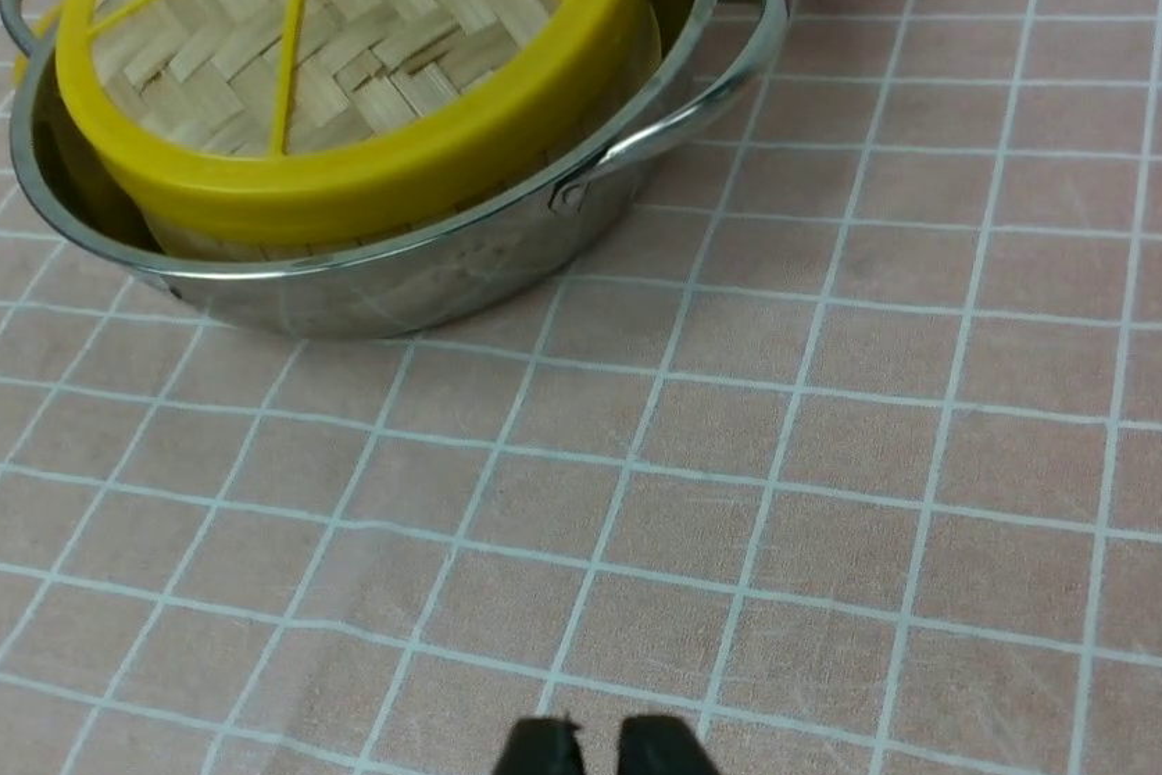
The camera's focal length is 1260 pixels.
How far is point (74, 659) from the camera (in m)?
0.422
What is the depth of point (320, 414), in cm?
46.2
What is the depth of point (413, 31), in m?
0.423
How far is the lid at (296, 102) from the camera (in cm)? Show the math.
True size ≈ 19.2 cm
Endpoints: (65, 102), (592, 102)
Size in pixels = 592 - 65 = 527 px
Depth = focal length × true size / size in pixels = 1260 × 19.2 / 527 = 45.9 cm
